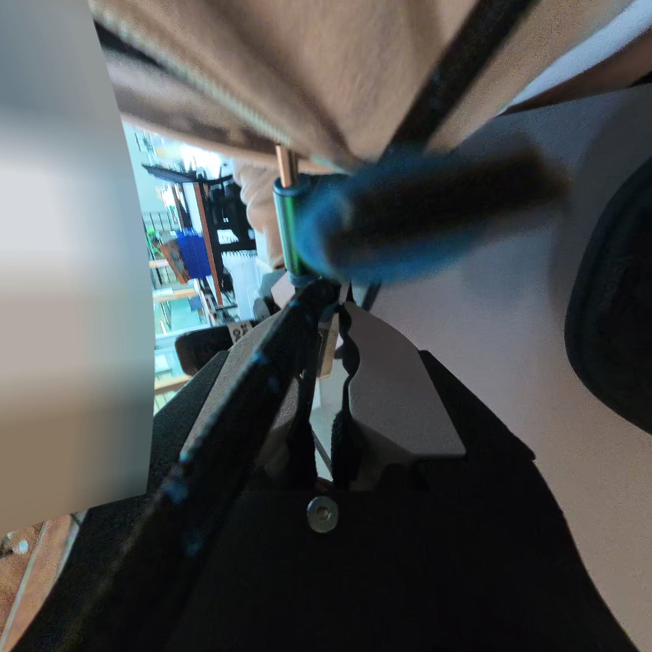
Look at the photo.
camera to pixel <179, 151> distance pls
Options: 758 cm | 482 cm
482 cm
Camera-to-pixel <315, 293> range?
Options: 10 cm | 7 cm
10 cm
Pixel <138, 93> vs pixel <573, 484>, which is nearer the lens?
Options: pixel <138, 93> | pixel <573, 484>
pixel <138, 93>
Where along the depth axis is pixel <401, 377>, counting from the camera?
Options: 8 cm | 14 cm
8 cm
What distance is pixel <141, 84> from the camera at?
Options: 3 cm | 11 cm | 6 cm
6 cm
Q: distance between pixel <573, 484> and pixel <315, 293>?
Options: 30 cm | 8 cm | 19 cm | 13 cm
19 cm
If I'm looking through this camera, how far away is pixel <171, 158>?
Options: 1077 cm | 731 cm | 496 cm | 337 cm
496 cm
